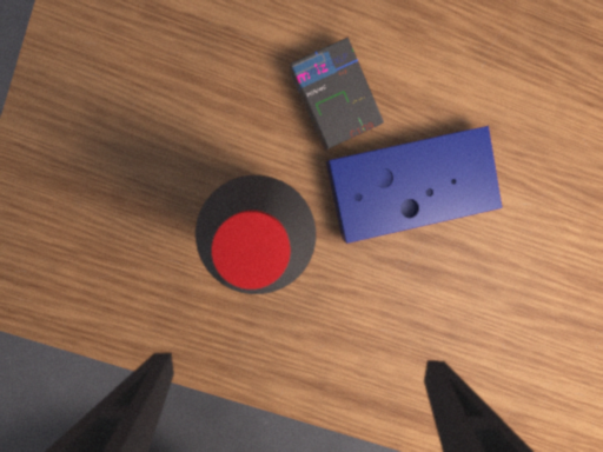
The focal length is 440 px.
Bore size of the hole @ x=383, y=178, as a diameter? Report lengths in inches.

0.6

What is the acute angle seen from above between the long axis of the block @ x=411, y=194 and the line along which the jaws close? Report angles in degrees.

14

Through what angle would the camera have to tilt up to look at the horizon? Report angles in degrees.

83

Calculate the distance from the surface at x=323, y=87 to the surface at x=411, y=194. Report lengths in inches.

3.9

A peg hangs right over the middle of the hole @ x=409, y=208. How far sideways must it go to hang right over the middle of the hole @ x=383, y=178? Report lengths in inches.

1.2

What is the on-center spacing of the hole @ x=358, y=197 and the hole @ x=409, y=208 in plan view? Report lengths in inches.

1.5

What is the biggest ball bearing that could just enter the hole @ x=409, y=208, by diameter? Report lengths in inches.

0.6

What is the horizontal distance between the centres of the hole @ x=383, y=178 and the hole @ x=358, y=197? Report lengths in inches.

0.9

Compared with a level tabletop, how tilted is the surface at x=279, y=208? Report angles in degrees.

64

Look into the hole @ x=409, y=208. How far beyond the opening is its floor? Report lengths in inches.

0.4

